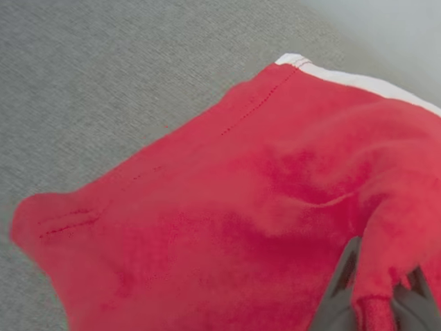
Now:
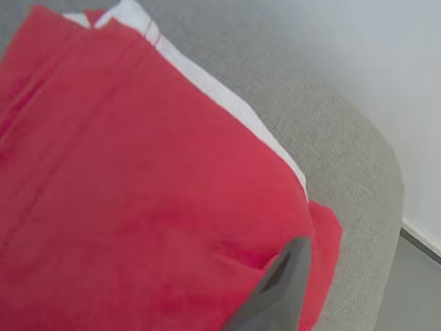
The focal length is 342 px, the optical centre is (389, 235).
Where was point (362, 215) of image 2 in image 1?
out of view
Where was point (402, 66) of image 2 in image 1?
out of view
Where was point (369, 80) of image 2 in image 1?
out of view
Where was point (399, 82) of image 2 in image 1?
out of view
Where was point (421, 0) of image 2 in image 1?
out of view
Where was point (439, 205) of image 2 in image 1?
out of view
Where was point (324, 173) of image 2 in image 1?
out of view
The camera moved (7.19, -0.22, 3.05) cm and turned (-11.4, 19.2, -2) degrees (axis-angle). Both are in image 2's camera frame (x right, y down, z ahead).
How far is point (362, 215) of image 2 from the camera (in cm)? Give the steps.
Match in image 1: out of view, so can't triangulate
Depth ≈ 31.6 cm
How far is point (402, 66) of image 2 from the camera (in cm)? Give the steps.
Match in image 1: out of view, so can't triangulate
Depth ≈ 39.2 cm
